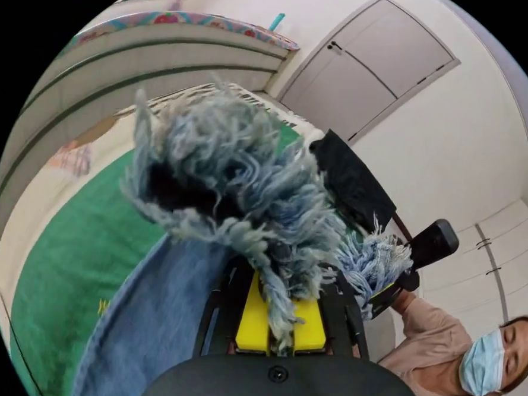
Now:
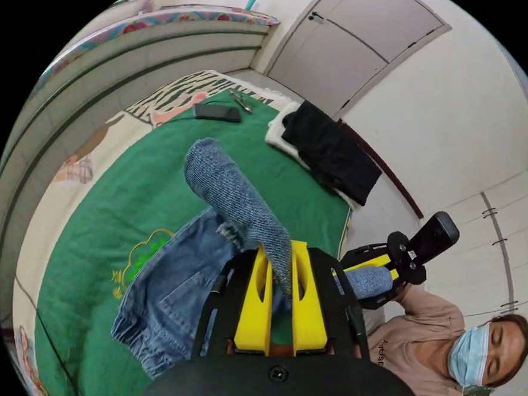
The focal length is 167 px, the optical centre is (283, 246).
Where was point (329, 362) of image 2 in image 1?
on the gripper
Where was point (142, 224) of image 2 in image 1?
[135, 252]
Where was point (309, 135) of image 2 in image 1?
[335, 166]
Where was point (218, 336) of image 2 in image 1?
on the gripper
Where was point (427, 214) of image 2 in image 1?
hidden
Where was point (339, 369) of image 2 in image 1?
on the gripper
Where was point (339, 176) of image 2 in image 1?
[362, 211]
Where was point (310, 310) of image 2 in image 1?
moved
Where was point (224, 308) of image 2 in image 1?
on the gripper
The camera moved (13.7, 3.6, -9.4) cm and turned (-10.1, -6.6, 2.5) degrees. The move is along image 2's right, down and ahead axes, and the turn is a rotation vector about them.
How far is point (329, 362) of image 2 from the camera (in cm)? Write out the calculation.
Match in image 1: it moves with the camera, so can't triangulate
Estimated depth ≈ 4.9 cm
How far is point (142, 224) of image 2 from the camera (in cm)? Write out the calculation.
Match in image 1: (135, 252)
Lens distortion: too large to triangulate
Estimated depth ≈ 31.7 cm
